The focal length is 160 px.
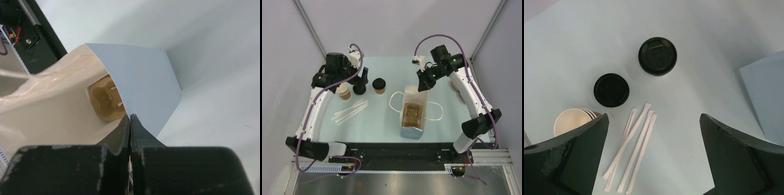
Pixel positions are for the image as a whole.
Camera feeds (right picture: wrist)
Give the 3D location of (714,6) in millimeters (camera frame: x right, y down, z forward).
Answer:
(171, -259, 458)

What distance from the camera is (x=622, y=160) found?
432 mm

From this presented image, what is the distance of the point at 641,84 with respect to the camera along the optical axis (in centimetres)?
44.8

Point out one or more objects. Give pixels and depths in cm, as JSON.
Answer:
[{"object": "coffee", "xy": [657, 56], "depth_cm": 34.8}, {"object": "loose lid", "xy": [611, 89], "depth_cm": 42.7}]

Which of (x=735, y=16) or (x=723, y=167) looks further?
(x=735, y=16)

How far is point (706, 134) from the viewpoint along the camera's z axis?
127 mm

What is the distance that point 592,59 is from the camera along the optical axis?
0.460m

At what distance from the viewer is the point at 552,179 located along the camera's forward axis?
0.069 metres

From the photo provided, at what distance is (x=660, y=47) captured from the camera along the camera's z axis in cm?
34.9

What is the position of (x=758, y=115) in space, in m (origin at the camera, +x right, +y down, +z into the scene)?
(0.278, 0.054, 0.422)

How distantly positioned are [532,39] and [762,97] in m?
0.657

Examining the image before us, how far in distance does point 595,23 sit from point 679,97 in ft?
1.078

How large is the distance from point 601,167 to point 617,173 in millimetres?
47

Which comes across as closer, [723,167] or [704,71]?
[723,167]

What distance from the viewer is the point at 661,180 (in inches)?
16.78

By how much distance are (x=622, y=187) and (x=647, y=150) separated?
12.0cm

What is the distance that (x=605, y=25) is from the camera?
1.532ft
